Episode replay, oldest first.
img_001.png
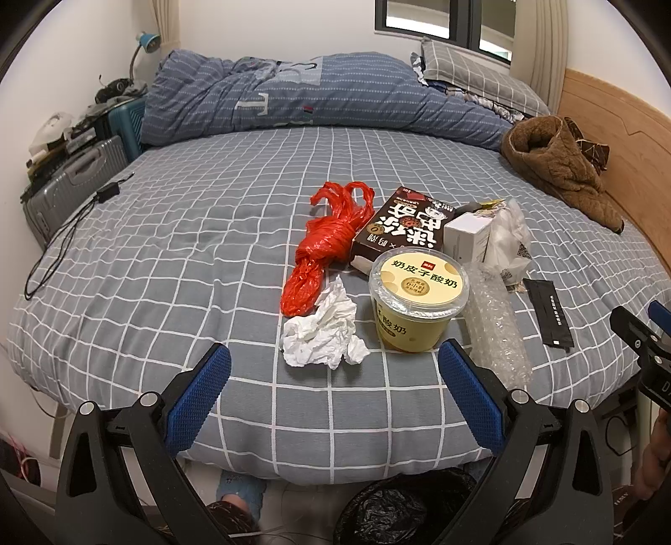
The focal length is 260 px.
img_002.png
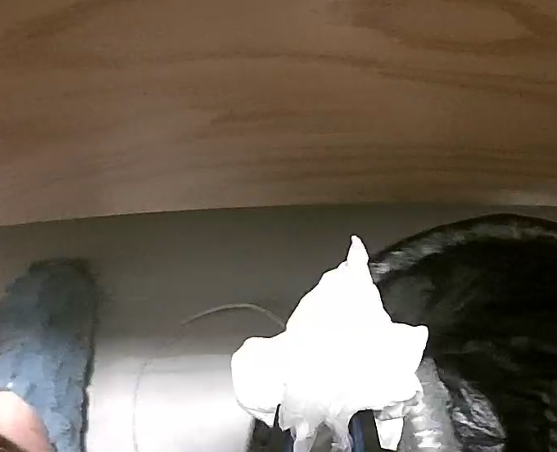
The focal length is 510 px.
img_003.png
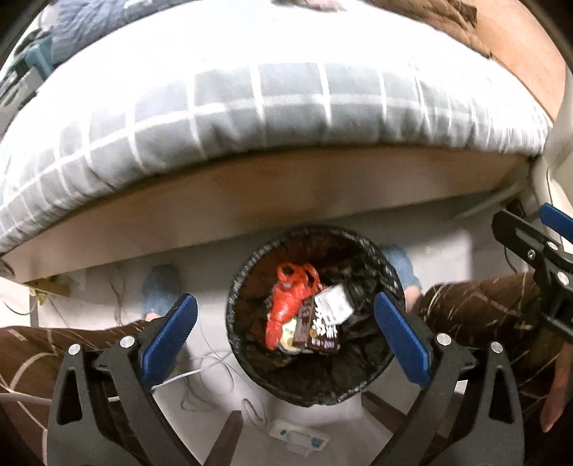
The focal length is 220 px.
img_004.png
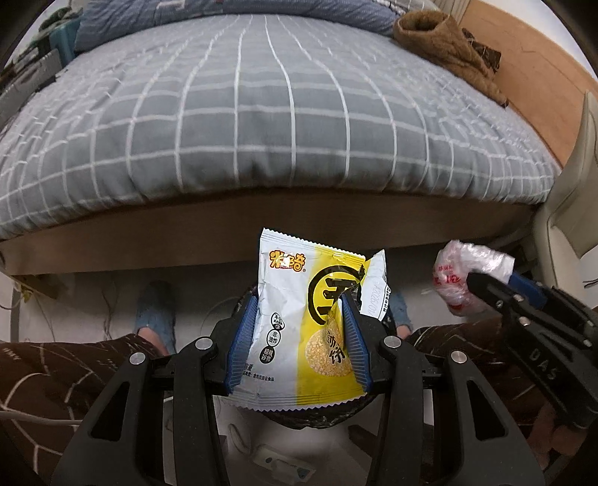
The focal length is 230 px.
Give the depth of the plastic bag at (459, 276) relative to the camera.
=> 13.5 cm
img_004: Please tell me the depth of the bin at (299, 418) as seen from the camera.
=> 27.5 cm
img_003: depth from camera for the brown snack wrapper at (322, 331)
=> 43.1 cm
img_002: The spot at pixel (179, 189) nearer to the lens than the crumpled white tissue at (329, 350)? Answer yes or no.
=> No
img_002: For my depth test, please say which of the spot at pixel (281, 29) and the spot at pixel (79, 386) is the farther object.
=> The spot at pixel (79, 386)
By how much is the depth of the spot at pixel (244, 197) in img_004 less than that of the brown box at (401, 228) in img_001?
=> 5.9 cm
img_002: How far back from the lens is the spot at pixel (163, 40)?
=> 14.1 cm
